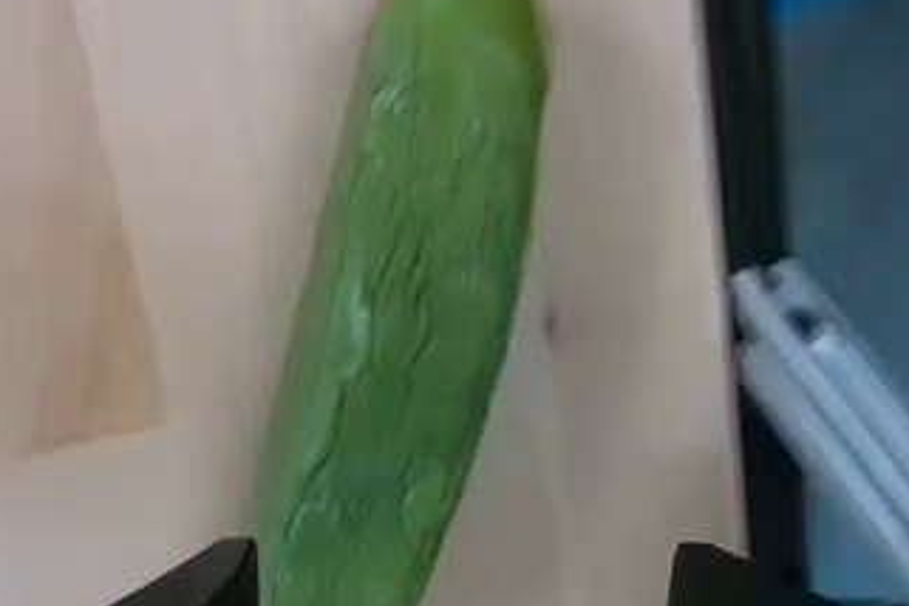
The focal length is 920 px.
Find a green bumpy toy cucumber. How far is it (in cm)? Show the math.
Location: (389, 346)
Opposite edges: (291, 343), (491, 393)
Size in the image = sqrt((491 - 291)^2 + (393 - 343)^2) = 206 px
Real size: about 4.0 cm
Distance = focal length * real size / size in the image = 920 * 4.0 / 206 = 17.9 cm
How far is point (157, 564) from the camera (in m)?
0.19
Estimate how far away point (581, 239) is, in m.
0.22
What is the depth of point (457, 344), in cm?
17.5
